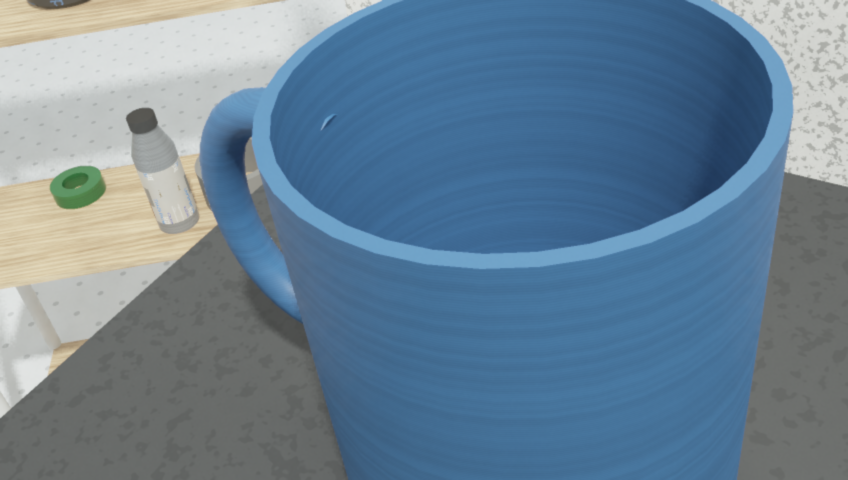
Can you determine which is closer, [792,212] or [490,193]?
[490,193]

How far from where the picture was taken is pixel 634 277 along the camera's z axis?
0.132 m

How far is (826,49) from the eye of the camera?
0.856 feet

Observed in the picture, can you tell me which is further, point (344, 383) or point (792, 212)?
point (792, 212)

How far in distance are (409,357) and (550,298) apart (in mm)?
26

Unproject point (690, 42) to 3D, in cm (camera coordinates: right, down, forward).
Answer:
(5.0, -3.7, 18.1)

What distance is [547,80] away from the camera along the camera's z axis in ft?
0.681

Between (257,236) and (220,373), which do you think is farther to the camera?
(220,373)

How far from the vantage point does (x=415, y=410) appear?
15.5 centimetres

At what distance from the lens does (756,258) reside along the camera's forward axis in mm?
150

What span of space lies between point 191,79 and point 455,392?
1.858m

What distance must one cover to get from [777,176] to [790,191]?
0.150 metres

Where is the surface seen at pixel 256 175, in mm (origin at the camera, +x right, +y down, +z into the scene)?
(-184, -71, 1057)

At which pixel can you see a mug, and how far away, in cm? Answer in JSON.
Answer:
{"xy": [519, 175], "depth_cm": 22.5}

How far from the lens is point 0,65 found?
2.058 meters

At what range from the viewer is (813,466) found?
21.4cm

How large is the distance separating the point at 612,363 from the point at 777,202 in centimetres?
3.9

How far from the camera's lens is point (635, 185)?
0.215 m
